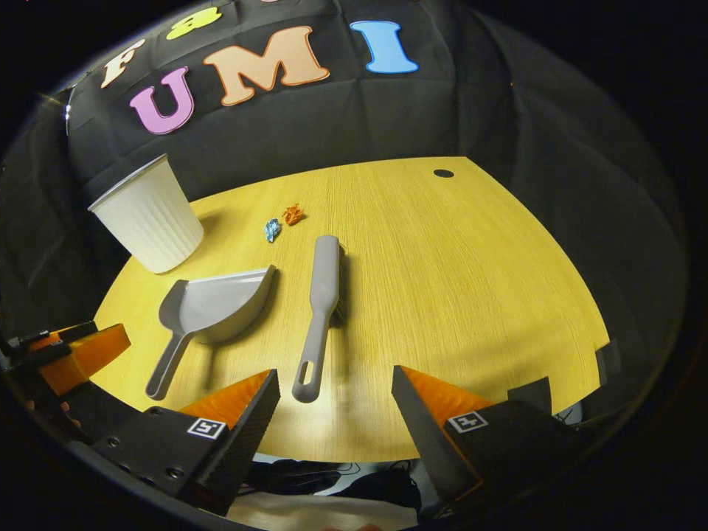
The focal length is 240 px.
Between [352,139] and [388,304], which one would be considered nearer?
[388,304]

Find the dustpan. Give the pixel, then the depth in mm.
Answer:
(206, 310), 356 mm

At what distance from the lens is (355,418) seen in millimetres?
210

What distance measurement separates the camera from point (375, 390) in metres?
0.23

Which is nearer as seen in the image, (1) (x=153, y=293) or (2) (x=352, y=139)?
(1) (x=153, y=293)

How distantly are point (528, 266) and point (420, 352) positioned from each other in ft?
0.84

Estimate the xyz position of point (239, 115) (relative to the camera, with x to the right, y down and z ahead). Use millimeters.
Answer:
(-352, -557, 547)

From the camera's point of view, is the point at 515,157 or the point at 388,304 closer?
the point at 388,304

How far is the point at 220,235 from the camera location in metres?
0.54

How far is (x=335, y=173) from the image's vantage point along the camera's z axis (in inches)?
26.97

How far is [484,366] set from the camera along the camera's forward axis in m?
0.23

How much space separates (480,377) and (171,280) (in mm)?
633

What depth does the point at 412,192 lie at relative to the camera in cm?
53.0

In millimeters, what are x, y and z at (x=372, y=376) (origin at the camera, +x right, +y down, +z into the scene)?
(24, 147, 248)

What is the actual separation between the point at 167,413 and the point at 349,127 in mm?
817

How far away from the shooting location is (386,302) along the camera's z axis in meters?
0.32

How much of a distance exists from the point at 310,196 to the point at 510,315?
54.4 centimetres

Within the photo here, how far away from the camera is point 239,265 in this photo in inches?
17.13

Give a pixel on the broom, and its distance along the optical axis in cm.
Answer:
(320, 310), 25.4 cm
